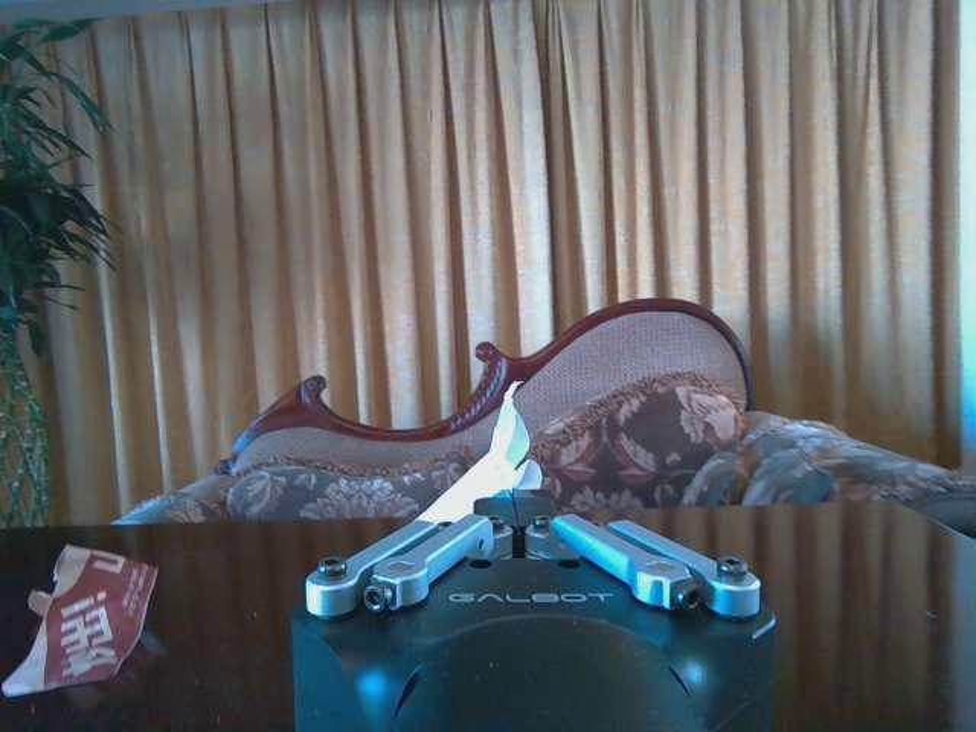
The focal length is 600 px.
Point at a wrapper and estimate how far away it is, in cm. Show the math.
Position in the image: (83, 618)
Edges: (62, 687), (107, 552)
Apparent size = sqrt((107 - 62)^2 + (687 - 552)^2) = 142 px
Actual size ≈ 10.3 cm
Distance = focal length * actual size / apparent size = 600 * 10.3 / 142 = 43.5 cm
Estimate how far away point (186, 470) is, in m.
2.539
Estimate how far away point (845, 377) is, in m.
2.335
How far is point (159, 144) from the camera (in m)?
2.437
